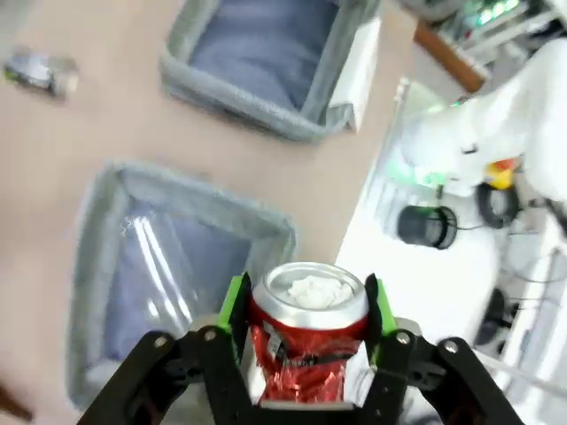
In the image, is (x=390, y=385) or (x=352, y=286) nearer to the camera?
(x=390, y=385)

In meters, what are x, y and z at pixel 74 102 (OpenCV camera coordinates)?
(-0.250, -0.147, 0.292)

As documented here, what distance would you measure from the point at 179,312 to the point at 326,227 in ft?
0.672

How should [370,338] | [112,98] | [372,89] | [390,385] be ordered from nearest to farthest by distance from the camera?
[390,385], [370,338], [112,98], [372,89]

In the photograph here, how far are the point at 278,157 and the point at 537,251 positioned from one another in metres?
0.736

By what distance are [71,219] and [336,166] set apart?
32.1 cm

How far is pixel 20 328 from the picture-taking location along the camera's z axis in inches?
10.52

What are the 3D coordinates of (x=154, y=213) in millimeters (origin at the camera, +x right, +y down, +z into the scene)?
(-152, -17, 338)

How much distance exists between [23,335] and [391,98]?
58.1cm

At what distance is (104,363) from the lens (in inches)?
12.62

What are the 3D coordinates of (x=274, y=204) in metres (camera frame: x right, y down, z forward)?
(-0.018, -0.028, 0.367)

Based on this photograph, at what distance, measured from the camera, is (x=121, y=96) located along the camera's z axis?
0.312m

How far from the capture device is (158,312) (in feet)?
1.150

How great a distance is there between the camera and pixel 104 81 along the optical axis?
0.994 feet

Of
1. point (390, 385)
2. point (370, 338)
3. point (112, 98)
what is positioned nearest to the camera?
point (390, 385)

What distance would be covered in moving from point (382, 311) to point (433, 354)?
2.9 centimetres

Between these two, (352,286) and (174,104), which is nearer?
(352,286)

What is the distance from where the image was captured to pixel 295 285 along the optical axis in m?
0.148

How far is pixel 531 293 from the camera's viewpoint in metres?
0.654

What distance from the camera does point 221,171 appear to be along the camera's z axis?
1.139 feet

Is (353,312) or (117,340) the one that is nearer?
(353,312)

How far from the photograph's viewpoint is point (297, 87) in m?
0.374

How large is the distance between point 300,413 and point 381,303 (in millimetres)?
64
